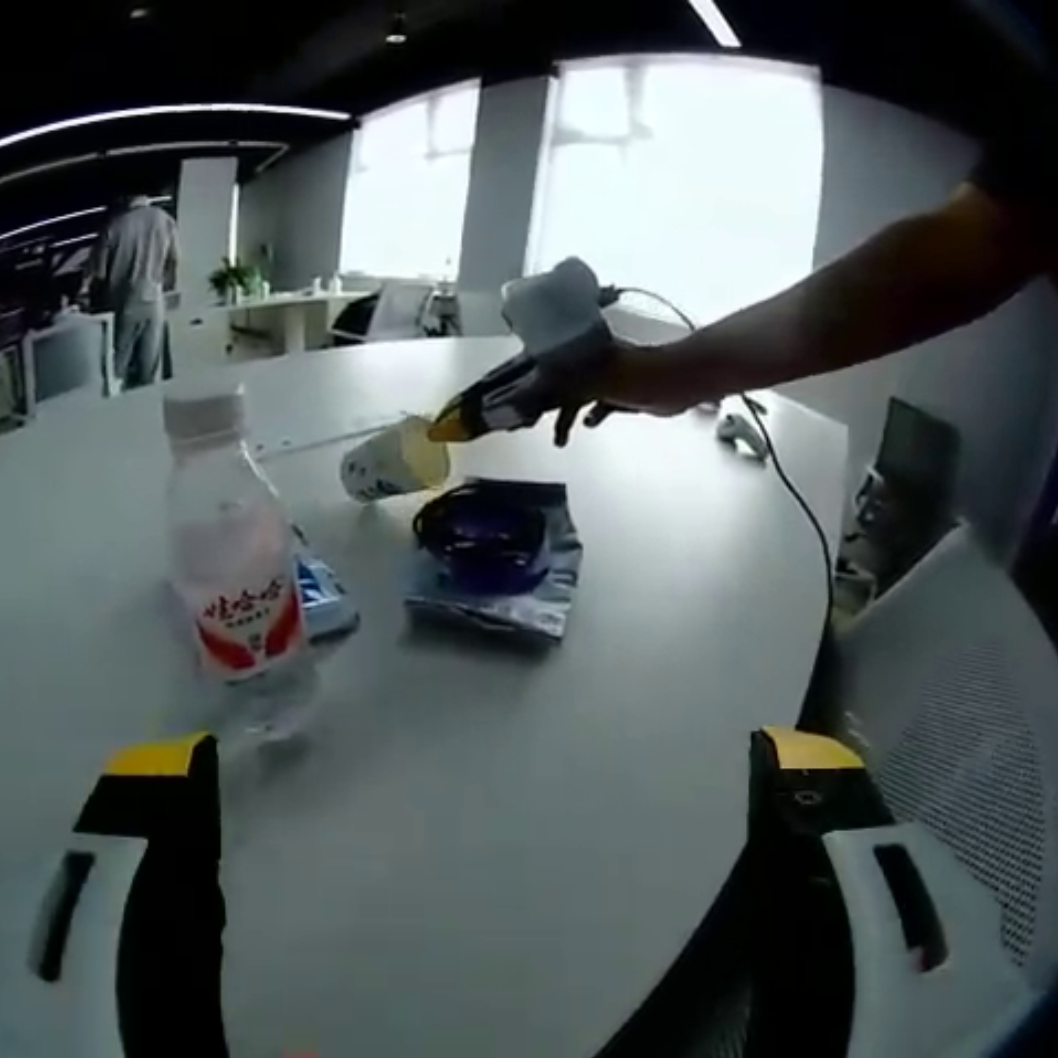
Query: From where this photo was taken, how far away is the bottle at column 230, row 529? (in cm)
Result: 15.4 cm.
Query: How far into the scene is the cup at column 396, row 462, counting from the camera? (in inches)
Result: 15.0 in.
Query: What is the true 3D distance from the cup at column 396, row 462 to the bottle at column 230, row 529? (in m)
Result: 0.238 m.
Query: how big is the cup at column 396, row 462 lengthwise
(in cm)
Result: 9.5 cm.
